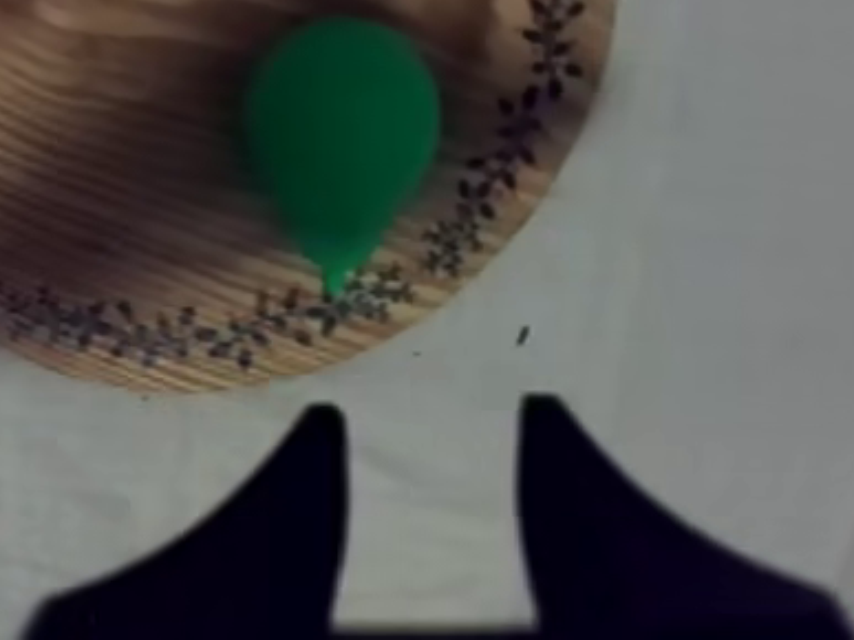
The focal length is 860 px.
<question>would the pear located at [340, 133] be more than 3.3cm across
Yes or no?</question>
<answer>Yes.</answer>
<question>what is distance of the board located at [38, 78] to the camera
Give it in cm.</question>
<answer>~25.7cm.</answer>
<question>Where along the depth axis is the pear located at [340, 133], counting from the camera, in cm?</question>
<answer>~24.4cm.</answer>
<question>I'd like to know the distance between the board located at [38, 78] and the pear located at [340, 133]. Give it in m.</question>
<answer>~0.110m.</answer>
